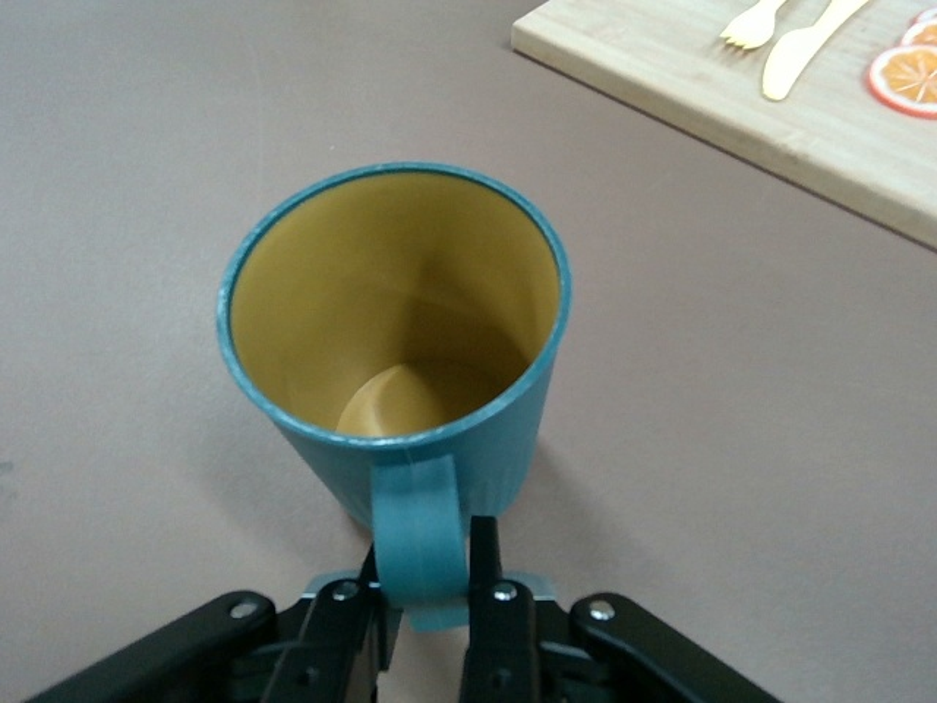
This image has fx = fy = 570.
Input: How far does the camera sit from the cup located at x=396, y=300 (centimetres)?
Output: 19.0 centimetres.
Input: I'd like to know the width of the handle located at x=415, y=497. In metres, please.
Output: 0.018 metres.
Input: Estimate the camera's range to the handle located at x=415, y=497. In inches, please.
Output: 4.6 inches.
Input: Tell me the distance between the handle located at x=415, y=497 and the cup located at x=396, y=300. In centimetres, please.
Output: 8.9 centimetres.
